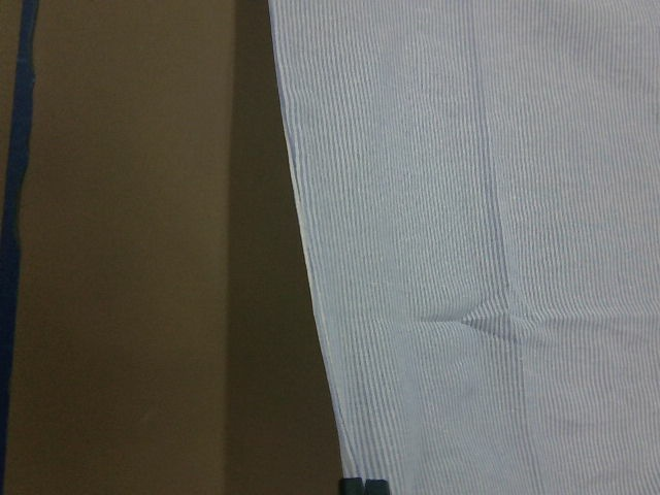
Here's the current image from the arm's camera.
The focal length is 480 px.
the point at x=438, y=122 z-depth - 271 mm
the point at x=195, y=296 distance from lens - 241 mm
the point at x=187, y=289 camera depth - 241 mm
Euclidean the point at x=187, y=289–the point at x=438, y=122 - 165 mm
the point at x=494, y=332 camera range - 254 mm
the point at x=203, y=172 depth value - 252 mm
